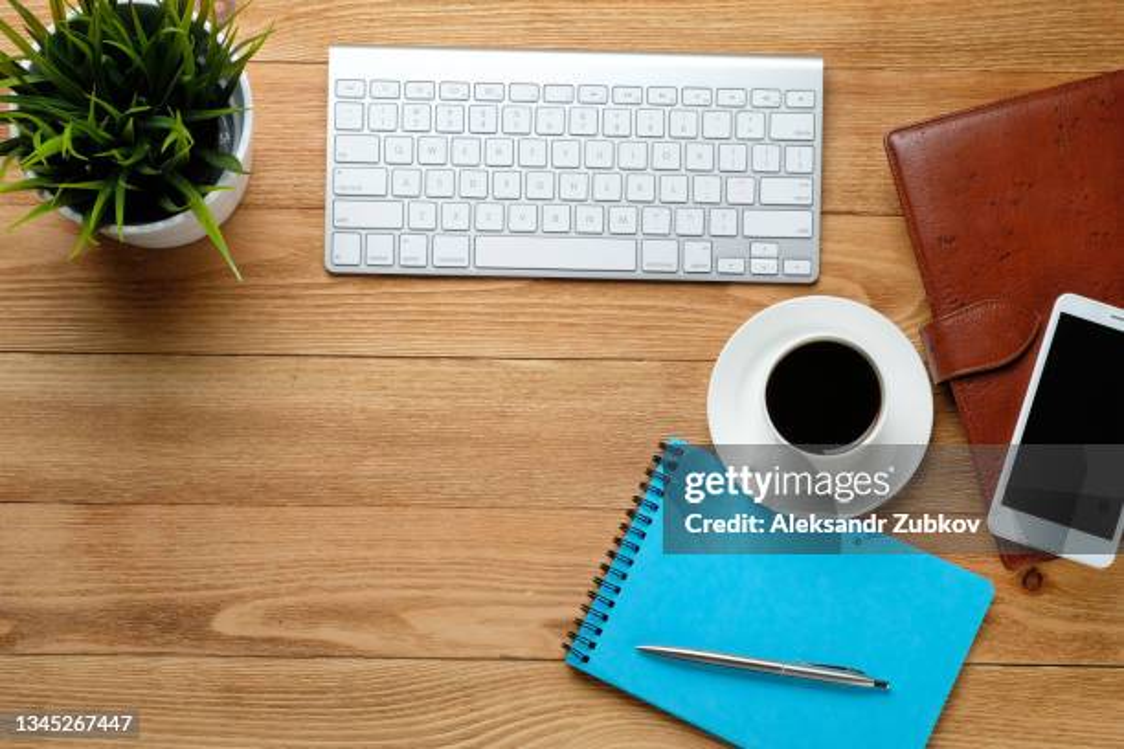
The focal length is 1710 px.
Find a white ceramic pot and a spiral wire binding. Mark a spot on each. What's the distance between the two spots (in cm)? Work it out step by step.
White ceramic pot: at (213, 201), depth ≈ 94.0 cm
Spiral wire binding: at (623, 555), depth ≈ 97.4 cm
Offset across the image ≈ 30.1 cm
Depth offset = 97.4 - 94.0 = 3.4 cm
Distance = √(offset across the image² + depth offset²) = √(30.1² + 3.4²) = 30.3 cm
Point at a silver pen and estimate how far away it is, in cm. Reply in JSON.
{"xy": [772, 667], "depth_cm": 96.0}
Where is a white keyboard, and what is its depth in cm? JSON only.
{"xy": [572, 166], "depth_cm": 97.9}
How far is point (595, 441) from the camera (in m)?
0.976
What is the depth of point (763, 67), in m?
0.982
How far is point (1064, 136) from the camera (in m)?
0.969
